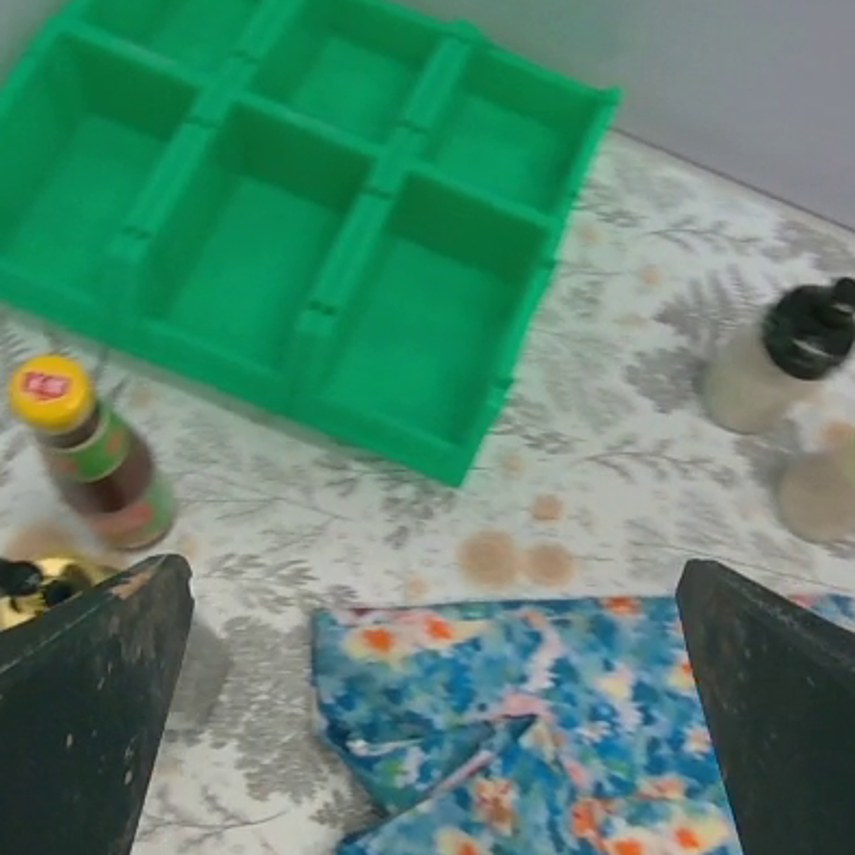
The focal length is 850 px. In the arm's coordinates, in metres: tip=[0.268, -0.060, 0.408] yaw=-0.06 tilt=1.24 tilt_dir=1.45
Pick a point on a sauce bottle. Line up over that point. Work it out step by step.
Sauce bottle: at (100, 464)
Going straight down, the gripper lands at: (314, 732)
Offset right in the picture ≈ -0.115 m
Offset up in the picture ≈ 0.110 m
Picture right, in the arm's axes = (cos(yaw), sin(yaw)) = (cos(-0.06), sin(-0.06)) = (0.998, -0.060)
Picture up, in the arm's axes = (-sin(yaw), cos(yaw)) = (0.060, 0.998)
Move = offset right × picture right + offset up × picture up = -0.115 × (0.998, -0.060) + 0.110 × (0.060, 0.998) = (-0.108, 0.117) m
New position = tip + move = (0.268, -0.060) + (-0.108, 0.117) = (0.160, 0.057) m
Distance to move = √((-0.108)² + 0.117²) = 0.159 m
Lined up already (within 0.02 m)? 0.159 ≥ 0.02, so no
